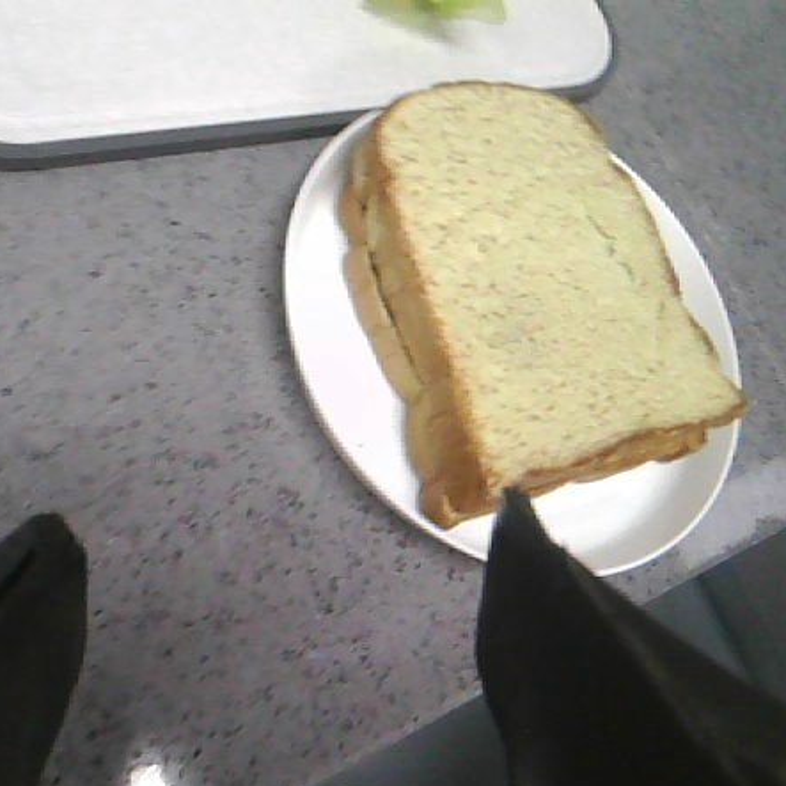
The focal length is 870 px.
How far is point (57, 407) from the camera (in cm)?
25.4
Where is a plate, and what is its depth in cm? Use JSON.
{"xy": [618, 522], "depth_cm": 30.2}
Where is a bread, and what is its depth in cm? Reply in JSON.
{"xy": [543, 353], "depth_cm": 27.3}
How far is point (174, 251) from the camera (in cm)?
28.8
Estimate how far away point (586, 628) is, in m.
0.091
